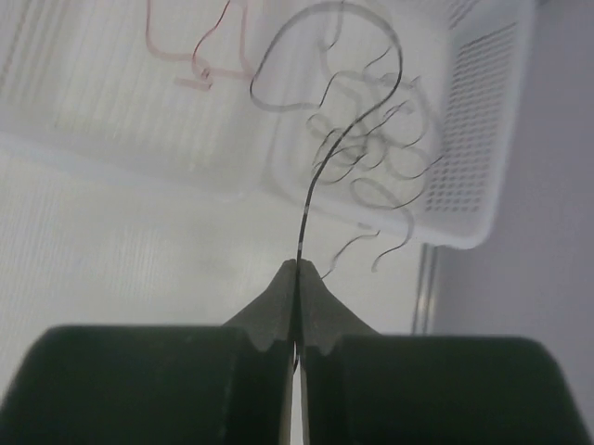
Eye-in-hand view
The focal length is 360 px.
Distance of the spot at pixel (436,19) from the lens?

Approximately 51.4 cm

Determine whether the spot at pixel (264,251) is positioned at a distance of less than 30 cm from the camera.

Nope

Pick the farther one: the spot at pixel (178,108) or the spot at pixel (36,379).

The spot at pixel (178,108)

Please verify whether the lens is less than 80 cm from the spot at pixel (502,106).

Yep

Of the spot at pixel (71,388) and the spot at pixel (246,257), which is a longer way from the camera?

The spot at pixel (246,257)

